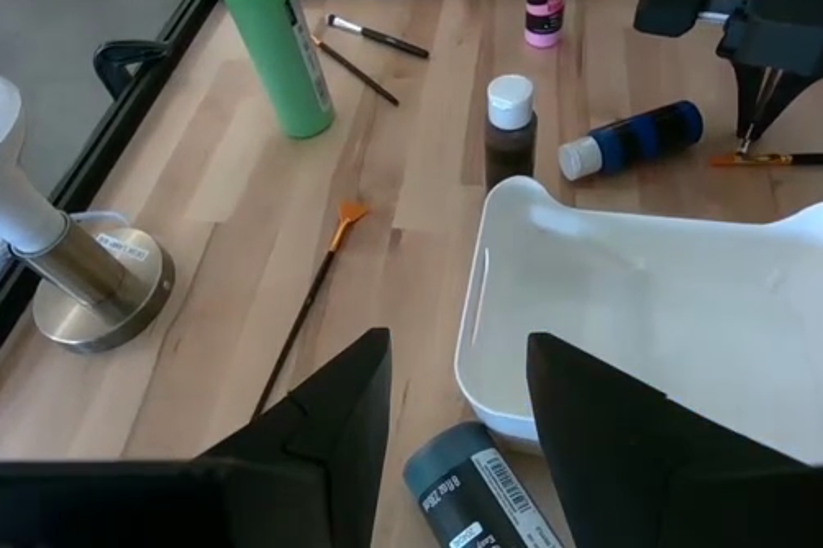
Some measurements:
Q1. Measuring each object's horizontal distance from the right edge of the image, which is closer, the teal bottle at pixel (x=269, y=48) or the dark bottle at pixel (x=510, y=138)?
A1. the dark bottle

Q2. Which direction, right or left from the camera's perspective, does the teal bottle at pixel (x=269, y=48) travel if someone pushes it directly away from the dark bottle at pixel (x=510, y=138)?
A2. left

